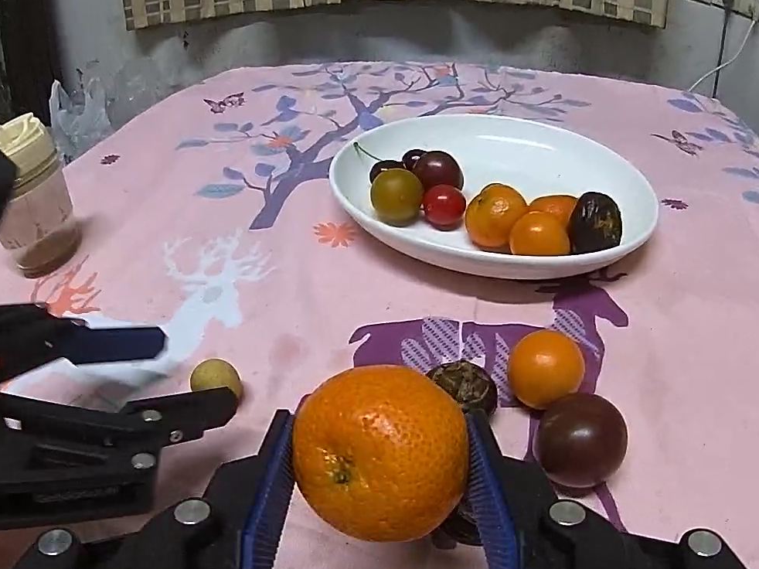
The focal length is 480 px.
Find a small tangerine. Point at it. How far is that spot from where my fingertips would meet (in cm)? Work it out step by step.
Where the fingertips would meet: at (385, 433), depth ~ 12.9 cm
Small tangerine: at (546, 369), depth ~ 20.6 cm
Ahead = object depth - fingertip depth = 20.6 - 12.9 = 7.7 cm
Right of the fingertips ~ 7.3 cm
Down from the fingertips ~ -0.6 cm
Distance = sqrt(ahead**2 + right**2 + down**2) = sqrt(7.7**2 + 7.3**2 + (-0.6)**2) = 10.6 cm
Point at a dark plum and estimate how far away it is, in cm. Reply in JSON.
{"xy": [581, 438], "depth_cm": 17.2}
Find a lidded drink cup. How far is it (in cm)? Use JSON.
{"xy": [31, 197], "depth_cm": 29.2}
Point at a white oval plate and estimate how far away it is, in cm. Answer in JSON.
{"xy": [533, 138], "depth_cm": 43.0}
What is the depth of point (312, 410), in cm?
11.8
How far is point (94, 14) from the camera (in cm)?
113.8
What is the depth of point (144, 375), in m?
0.246
